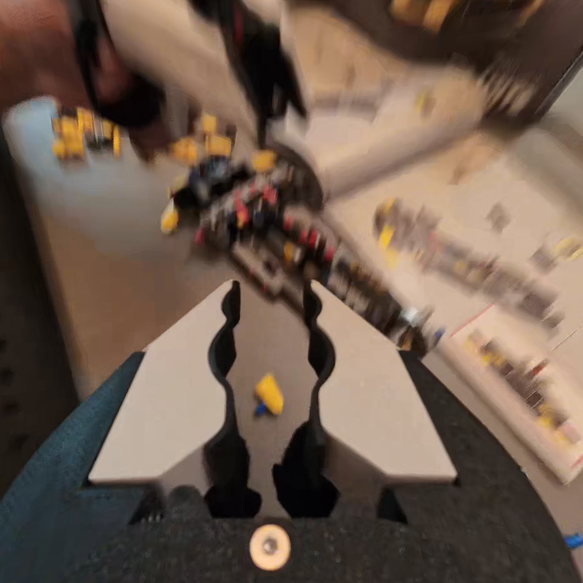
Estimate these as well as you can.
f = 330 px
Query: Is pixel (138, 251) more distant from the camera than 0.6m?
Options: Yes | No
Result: No
